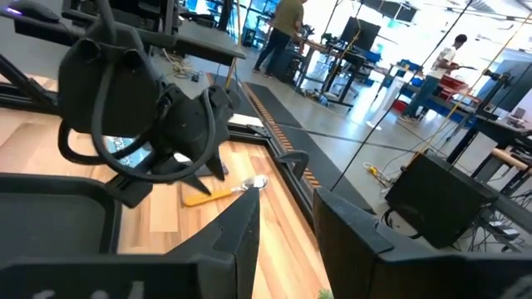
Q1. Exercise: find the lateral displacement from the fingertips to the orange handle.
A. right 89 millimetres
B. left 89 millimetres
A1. B.

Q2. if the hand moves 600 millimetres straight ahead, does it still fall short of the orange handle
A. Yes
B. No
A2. B.

